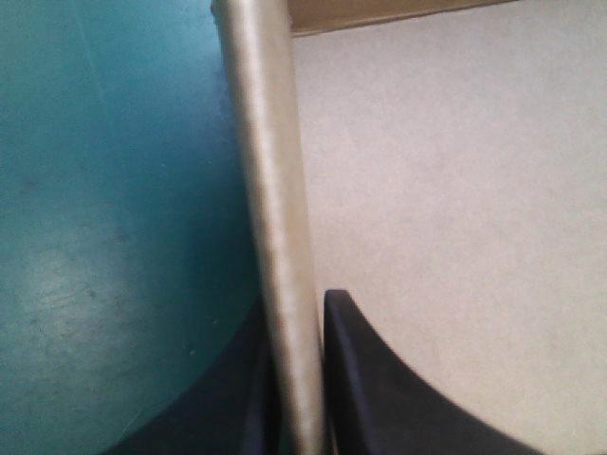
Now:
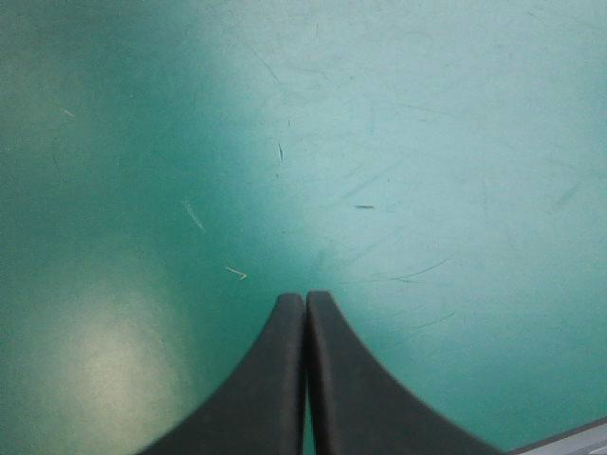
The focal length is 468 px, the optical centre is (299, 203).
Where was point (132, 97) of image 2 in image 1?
out of view
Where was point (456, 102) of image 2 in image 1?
out of view
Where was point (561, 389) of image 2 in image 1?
out of view
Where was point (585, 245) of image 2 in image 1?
out of view
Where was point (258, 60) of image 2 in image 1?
out of view
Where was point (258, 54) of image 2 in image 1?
out of view
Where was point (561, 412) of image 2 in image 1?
out of view
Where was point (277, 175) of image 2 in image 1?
out of view
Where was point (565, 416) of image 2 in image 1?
out of view
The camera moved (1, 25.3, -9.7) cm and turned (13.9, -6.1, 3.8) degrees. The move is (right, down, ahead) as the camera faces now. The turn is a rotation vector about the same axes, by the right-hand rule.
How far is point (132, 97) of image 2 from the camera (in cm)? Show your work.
Same point in image 1: out of view, so can't triangulate
Depth ~ 23.6 cm
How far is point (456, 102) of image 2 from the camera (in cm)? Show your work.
Same point in image 1: out of view, so can't triangulate
Depth ~ 23.6 cm
